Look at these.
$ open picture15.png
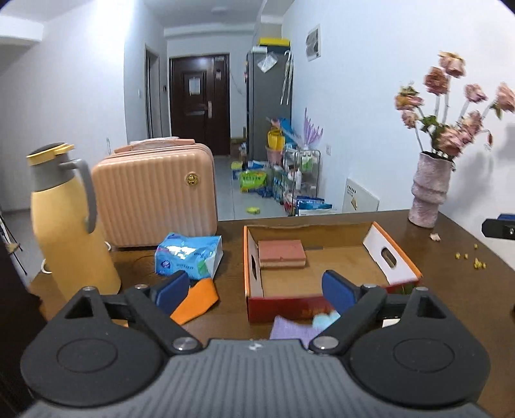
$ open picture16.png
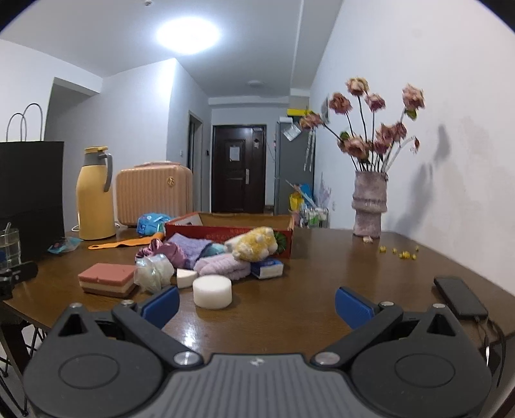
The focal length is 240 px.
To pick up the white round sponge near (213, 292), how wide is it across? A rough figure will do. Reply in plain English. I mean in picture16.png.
I'd estimate 57 millimeters.
